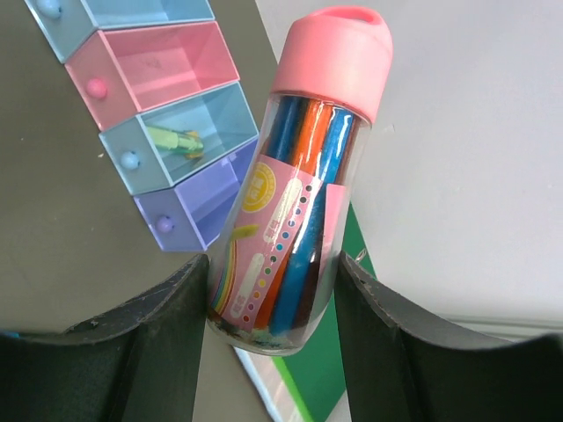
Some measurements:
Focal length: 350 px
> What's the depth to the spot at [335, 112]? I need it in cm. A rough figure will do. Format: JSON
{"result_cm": 12}
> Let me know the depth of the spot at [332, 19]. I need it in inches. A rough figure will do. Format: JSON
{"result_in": 5}
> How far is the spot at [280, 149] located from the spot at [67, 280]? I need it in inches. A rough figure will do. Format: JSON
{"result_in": 12}
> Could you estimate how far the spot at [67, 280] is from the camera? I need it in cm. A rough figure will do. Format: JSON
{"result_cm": 32}
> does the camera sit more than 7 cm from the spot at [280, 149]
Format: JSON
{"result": true}
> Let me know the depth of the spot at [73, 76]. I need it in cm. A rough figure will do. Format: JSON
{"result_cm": 34}
